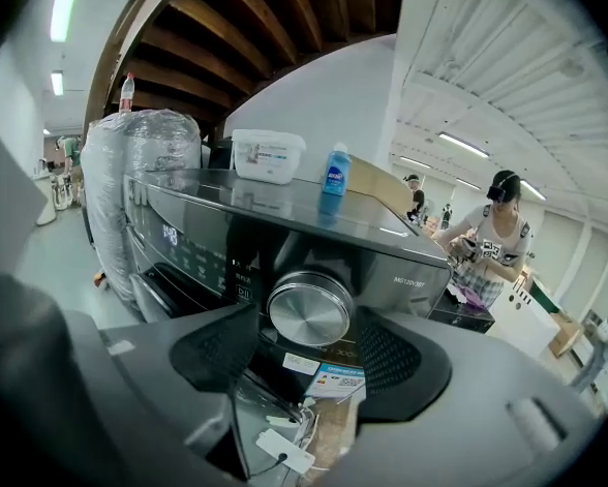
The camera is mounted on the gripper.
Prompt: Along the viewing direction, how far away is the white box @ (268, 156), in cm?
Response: 29.4 centimetres

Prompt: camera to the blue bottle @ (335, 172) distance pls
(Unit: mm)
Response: 313 millimetres

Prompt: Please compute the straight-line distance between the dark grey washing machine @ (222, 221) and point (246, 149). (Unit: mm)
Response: 261 millimetres

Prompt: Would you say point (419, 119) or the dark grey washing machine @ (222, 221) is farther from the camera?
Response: point (419, 119)

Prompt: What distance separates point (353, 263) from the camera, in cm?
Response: 10.6 centimetres

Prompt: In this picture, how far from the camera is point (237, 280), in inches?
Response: 5.4 inches

